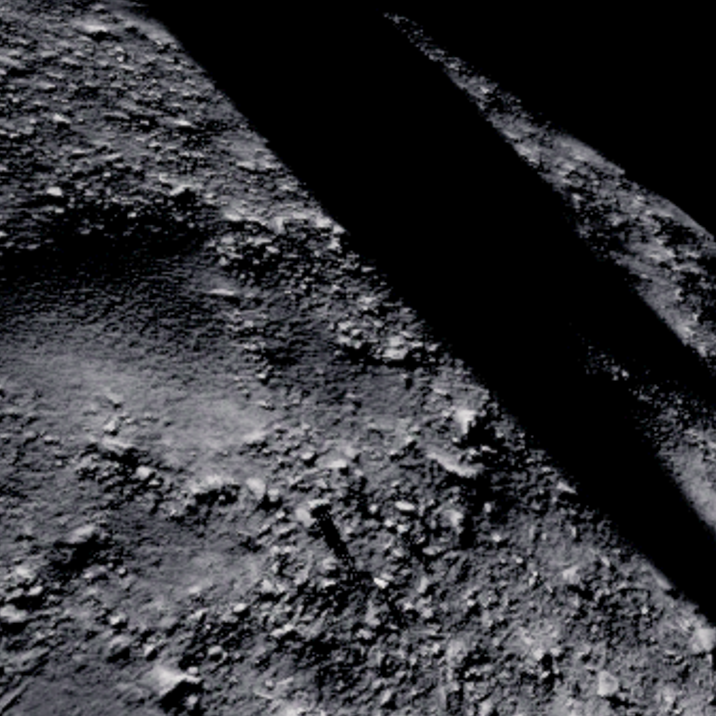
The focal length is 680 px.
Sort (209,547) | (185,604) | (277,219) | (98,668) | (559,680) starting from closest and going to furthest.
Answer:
(98,668), (185,604), (209,547), (559,680), (277,219)

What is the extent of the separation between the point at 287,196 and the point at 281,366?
110 centimetres

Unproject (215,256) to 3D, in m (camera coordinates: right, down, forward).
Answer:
(-0.55, -0.39, 2.50)

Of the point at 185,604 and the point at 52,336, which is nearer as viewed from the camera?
the point at 185,604

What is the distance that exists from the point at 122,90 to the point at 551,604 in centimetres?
270

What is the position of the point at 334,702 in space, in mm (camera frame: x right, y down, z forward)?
(-71, 769, 1625)

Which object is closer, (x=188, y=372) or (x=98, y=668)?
(x=98, y=668)

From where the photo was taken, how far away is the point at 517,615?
209cm

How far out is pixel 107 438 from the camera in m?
1.75

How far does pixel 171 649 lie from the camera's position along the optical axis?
1499 millimetres

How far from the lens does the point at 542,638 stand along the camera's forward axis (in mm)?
2077

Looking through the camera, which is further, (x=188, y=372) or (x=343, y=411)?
(x=343, y=411)

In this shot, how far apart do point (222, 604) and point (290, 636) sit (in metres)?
0.18

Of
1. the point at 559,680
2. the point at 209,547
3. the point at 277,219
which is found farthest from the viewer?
the point at 277,219

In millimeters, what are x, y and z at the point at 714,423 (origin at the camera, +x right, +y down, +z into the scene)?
(1603, 278, 3506)

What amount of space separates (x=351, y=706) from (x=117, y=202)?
5.93ft

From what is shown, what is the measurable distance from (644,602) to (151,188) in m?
2.24

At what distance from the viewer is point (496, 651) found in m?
1.96

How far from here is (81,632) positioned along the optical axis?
1.42 m

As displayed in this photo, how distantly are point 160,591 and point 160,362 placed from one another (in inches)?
27.9

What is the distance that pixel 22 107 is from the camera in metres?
2.51

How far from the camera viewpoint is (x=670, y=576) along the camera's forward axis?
2.55m

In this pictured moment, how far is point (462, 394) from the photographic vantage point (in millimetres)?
2681
